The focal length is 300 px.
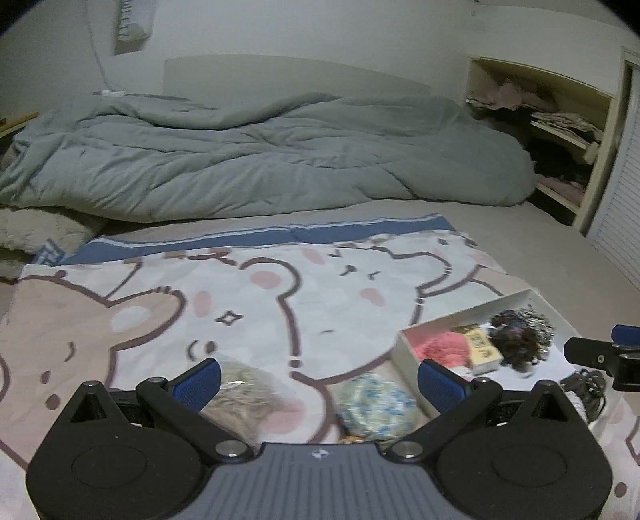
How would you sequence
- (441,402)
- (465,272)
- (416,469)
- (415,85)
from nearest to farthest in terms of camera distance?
(416,469), (441,402), (465,272), (415,85)

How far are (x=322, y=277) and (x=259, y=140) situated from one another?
55.9cm

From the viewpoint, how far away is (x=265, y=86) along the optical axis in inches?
36.24

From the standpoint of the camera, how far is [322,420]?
0.966 feet

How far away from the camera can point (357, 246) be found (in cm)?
56.7

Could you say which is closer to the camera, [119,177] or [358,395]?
[358,395]

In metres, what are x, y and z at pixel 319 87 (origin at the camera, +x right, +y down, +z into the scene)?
(0.000, -0.814, 0.987)

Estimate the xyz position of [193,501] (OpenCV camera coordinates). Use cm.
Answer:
(-2.3, 3.9, 4.2)

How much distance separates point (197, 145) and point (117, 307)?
499 mm

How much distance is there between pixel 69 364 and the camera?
28.9 cm

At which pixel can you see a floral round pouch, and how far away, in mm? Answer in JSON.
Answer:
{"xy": [374, 410], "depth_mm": 280}

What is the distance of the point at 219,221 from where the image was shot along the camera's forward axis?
0.63 meters

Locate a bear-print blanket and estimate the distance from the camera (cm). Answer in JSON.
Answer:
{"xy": [280, 304], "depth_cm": 42.5}

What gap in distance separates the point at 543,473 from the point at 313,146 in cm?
85.6

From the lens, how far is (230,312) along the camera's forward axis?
1.314ft

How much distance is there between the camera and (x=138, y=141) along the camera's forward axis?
586 mm

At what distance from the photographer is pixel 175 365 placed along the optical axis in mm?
323

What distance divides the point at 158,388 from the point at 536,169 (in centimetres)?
152.6

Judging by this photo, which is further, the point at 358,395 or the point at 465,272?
the point at 465,272

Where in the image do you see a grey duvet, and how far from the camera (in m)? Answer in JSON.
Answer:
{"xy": [260, 160], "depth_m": 0.671}

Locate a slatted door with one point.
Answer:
(624, 208)
